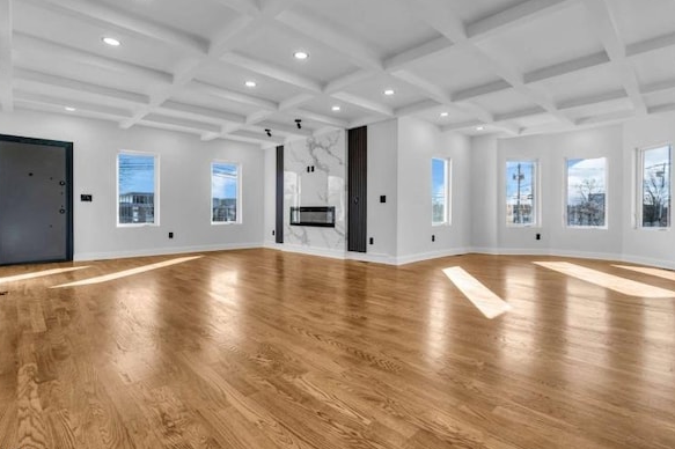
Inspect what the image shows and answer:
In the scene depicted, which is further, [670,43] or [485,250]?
[485,250]

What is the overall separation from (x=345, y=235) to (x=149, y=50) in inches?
176

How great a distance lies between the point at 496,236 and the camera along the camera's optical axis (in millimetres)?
7893

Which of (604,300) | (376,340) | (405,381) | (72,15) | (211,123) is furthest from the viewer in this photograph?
(211,123)

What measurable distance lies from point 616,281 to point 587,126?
365 cm

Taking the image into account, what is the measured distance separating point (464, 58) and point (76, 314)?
15.5 feet

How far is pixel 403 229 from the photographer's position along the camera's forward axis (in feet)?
21.1

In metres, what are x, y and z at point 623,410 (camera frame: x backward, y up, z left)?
(-1.64, -0.84, -1.30)

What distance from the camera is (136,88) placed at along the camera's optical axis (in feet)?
16.8

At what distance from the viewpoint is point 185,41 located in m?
3.58

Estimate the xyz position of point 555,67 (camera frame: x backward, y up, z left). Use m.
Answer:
(-4.28, 1.89, -2.62)

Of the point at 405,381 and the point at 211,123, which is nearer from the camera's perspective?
the point at 405,381

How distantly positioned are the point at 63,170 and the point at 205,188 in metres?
2.59

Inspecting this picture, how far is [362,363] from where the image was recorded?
215cm

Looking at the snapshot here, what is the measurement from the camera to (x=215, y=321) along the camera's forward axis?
9.76ft

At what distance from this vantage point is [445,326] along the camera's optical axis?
2.86m

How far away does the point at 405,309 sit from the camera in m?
3.39

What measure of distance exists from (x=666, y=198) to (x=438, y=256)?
153 inches

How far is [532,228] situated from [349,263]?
4247 mm

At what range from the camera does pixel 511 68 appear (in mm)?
4231

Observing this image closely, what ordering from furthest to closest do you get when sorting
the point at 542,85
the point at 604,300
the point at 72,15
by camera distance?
the point at 542,85 → the point at 604,300 → the point at 72,15

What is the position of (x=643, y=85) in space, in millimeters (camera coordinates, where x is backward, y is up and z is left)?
(-4879, 1919, -4201)

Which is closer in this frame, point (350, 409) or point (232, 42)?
point (350, 409)
